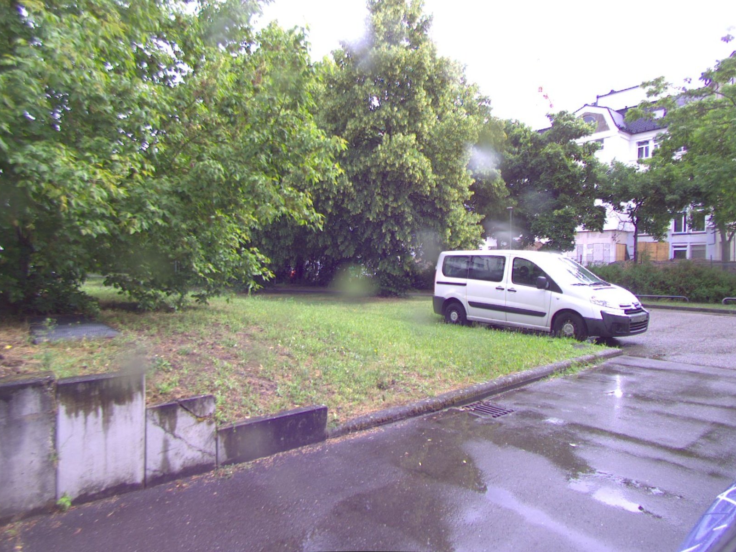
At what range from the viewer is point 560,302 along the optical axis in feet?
30.3

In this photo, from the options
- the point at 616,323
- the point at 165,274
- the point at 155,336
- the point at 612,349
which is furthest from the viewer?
the point at 616,323

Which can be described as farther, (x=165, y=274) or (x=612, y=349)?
(x=612, y=349)

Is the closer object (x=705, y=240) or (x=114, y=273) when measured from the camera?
(x=114, y=273)

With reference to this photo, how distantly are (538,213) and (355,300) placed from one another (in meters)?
12.6

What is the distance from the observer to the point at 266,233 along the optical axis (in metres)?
21.7

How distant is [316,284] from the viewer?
31.6 metres

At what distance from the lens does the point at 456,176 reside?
18539 mm

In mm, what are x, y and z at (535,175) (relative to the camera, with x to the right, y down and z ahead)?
(9869, -5675, 26918)

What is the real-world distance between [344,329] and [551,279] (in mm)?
4581

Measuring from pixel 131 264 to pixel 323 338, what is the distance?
3045mm

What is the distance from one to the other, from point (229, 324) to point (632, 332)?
288 inches

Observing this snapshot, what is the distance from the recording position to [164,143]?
482 cm

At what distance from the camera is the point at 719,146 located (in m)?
23.2

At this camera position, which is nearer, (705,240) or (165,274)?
(165,274)

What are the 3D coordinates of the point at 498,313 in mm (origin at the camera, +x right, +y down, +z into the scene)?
(2988, 826, 10450)

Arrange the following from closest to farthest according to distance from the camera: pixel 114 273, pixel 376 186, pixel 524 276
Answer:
1. pixel 114 273
2. pixel 524 276
3. pixel 376 186

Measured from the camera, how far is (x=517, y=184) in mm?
27118

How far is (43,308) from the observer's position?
18.4 feet

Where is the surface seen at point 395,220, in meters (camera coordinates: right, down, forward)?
(1.10, -2.15, 18.15)

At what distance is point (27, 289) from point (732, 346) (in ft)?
37.7

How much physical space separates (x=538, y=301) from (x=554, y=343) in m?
1.86

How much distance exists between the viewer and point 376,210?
17.7 meters
